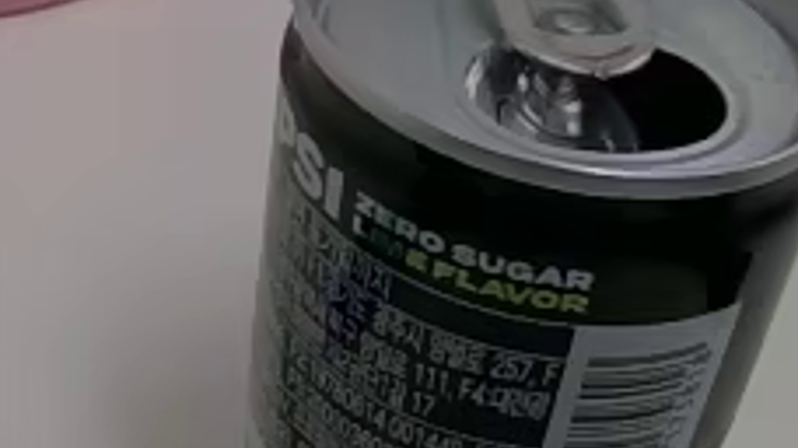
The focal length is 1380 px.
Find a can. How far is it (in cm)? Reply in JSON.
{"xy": [526, 222], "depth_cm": 10.9}
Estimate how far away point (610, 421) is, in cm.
12.3
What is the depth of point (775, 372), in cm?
24.3
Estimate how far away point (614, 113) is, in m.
0.121
